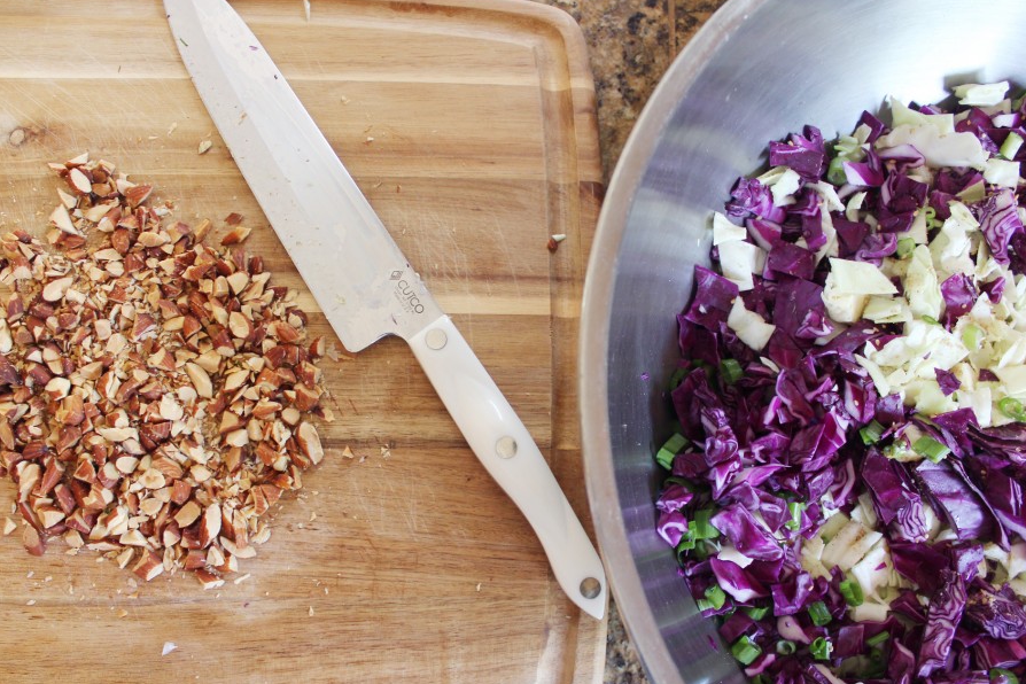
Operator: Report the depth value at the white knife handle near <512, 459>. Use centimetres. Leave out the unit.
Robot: 42.1
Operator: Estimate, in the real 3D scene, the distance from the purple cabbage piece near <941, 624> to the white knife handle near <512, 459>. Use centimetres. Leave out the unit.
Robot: 17.0
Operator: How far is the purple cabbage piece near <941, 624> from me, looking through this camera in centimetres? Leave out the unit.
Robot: 37.5
